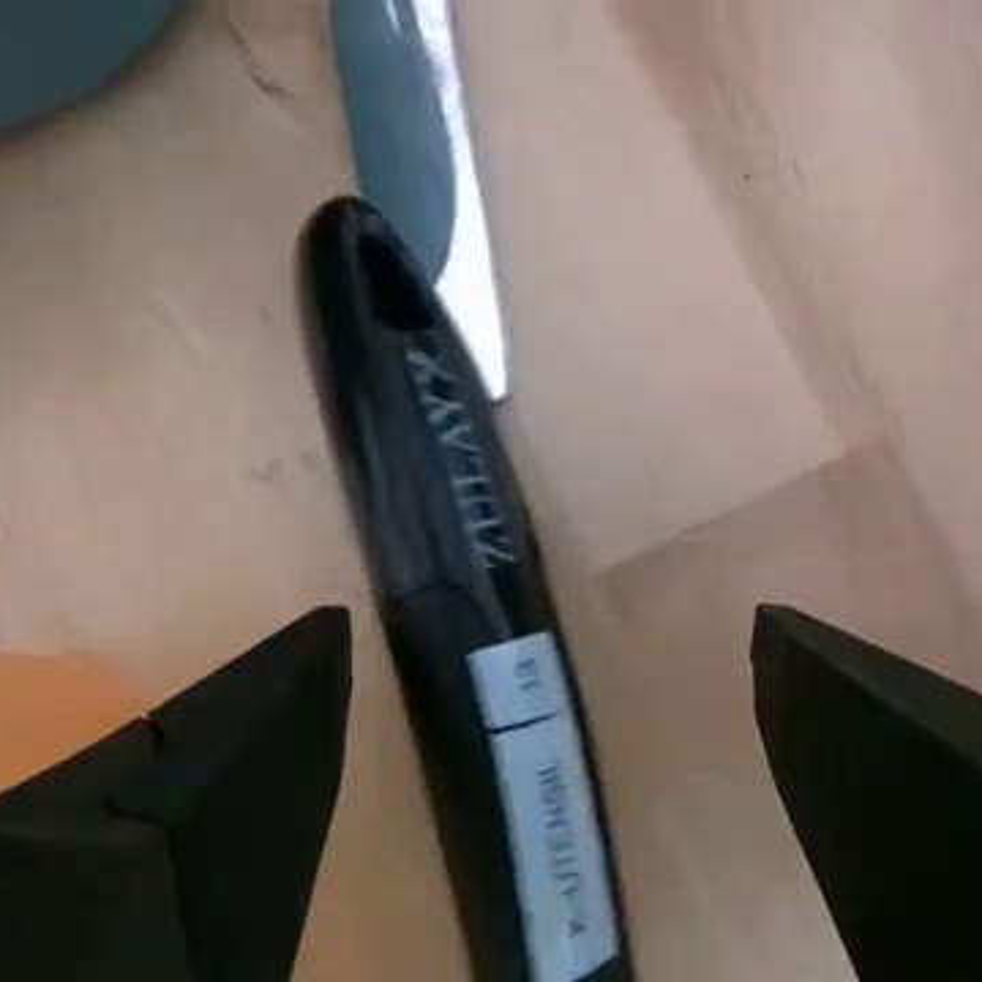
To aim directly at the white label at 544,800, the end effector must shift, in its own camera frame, down.
